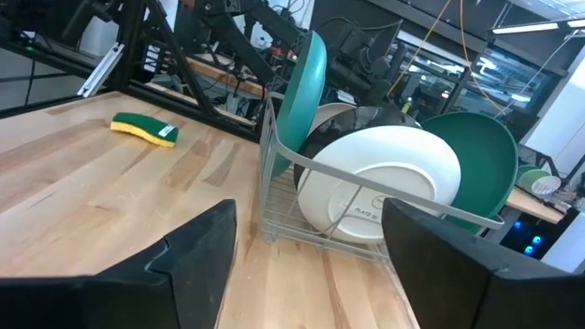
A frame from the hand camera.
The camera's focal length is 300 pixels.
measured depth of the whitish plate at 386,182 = 14.3 in
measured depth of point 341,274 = 15.7 in
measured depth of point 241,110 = 79.5 in
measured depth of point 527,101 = 155.7 in
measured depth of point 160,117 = 25.8 in
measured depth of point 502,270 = 2.4 in
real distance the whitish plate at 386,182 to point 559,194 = 135.7 in
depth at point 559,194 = 111.8 in
